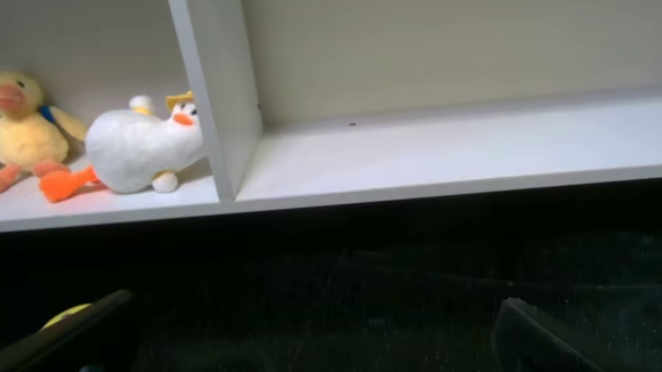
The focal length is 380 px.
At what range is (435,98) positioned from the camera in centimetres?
45.7

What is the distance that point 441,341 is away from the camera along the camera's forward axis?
278 millimetres

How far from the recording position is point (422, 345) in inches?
10.88

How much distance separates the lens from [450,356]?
0.873 ft

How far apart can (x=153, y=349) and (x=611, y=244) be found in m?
0.41

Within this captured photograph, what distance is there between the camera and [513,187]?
1.003 ft

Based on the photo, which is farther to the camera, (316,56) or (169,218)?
(316,56)

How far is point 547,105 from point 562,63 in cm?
5.4

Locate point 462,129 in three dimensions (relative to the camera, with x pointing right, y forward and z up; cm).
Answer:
(14.0, 40.2, 6.0)

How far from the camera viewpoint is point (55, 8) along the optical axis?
1.269ft

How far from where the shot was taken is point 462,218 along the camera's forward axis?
413mm

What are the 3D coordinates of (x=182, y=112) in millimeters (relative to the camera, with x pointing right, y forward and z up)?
(-131, 324, 65)

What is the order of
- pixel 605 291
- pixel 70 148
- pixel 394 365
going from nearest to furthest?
pixel 394 365, pixel 605 291, pixel 70 148

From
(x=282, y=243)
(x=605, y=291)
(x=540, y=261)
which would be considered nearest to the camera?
(x=605, y=291)

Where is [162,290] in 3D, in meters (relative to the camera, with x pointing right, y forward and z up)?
(-0.163, 0.355, -0.101)

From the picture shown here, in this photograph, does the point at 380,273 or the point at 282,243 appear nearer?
the point at 380,273

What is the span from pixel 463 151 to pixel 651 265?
182 millimetres

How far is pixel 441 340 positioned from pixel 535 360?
21.6 centimetres

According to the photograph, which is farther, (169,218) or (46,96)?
(46,96)

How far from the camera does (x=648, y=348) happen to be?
0.851 feet

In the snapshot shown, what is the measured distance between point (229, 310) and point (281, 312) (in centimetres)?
4.7

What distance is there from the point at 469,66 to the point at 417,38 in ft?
0.23

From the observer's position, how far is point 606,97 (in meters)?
0.44
